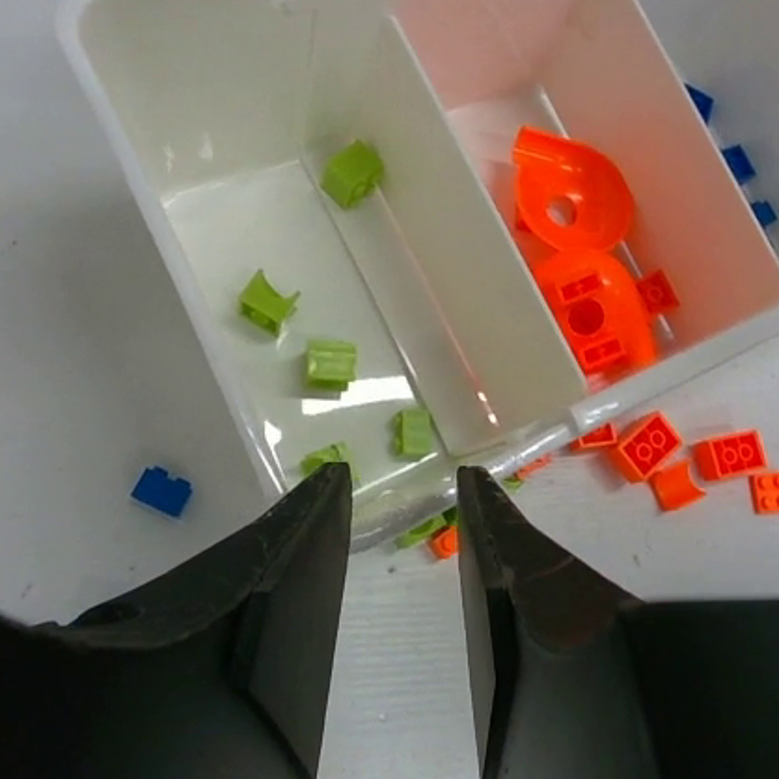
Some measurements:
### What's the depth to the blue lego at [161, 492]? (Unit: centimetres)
22.3

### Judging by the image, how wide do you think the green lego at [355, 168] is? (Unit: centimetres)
2.3

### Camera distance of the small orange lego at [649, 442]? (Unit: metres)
0.271

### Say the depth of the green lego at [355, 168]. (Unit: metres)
0.255

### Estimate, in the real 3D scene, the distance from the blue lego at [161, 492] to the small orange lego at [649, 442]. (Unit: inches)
6.7

